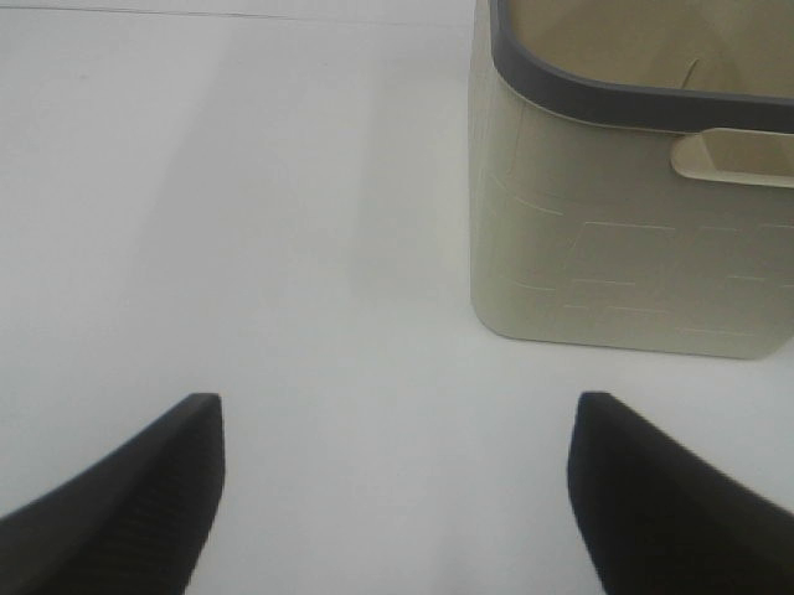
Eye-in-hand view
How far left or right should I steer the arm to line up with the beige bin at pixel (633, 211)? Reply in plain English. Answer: The side offset from the fingertips to the beige bin at pixel (633, 211) works out to 12cm to the right.
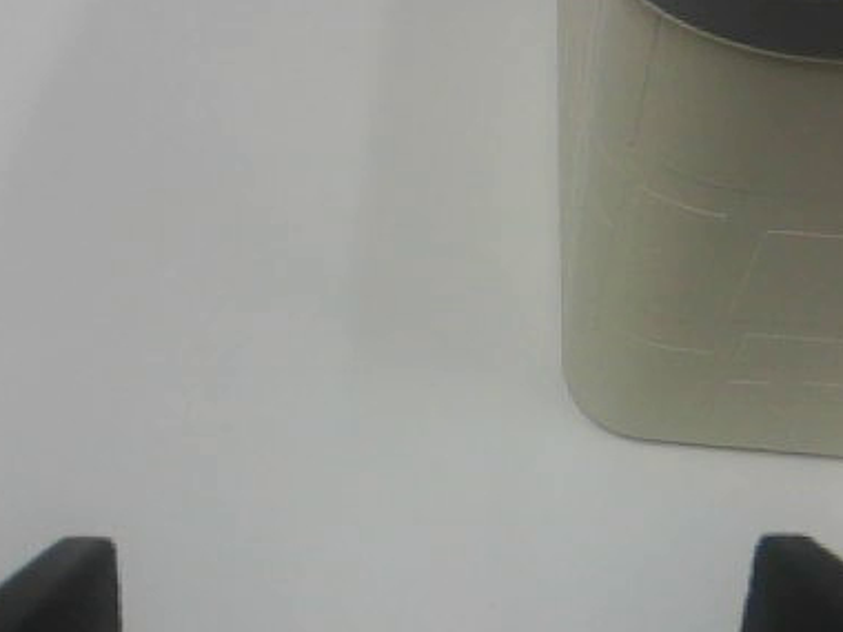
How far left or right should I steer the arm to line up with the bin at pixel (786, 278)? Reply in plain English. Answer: The side offset from the fingertips to the bin at pixel (786, 278) works out to 11cm to the right.
